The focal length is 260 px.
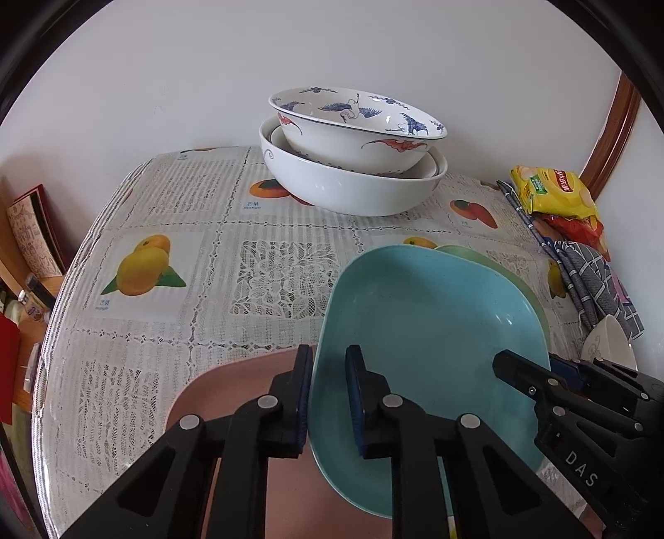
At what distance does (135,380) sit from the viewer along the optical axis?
0.418 feet

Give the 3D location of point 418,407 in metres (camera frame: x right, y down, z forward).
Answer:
(0.029, 0.038, 0.072)

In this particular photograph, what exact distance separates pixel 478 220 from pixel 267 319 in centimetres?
29.1

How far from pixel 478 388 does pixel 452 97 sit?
39.9 cm

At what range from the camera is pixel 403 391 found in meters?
0.12

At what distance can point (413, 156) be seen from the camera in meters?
0.19

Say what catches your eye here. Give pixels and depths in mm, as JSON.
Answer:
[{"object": "pink plate", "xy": [233, 398], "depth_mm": 124}, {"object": "blue square plate", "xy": [432, 332], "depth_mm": 144}]

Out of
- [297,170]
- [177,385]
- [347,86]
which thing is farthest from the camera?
[347,86]

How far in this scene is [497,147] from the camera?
0.34m

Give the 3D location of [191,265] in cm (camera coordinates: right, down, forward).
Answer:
(-11.1, -1.9, 18.6)

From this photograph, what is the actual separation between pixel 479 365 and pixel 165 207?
31.4 cm

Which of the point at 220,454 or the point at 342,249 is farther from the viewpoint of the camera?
the point at 342,249

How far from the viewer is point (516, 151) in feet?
1.13

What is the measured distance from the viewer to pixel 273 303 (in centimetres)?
17.8

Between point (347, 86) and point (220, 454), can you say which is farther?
point (347, 86)

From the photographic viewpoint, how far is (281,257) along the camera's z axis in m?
0.20

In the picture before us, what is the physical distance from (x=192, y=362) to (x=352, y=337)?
0.10 meters

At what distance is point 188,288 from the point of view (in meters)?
0.17
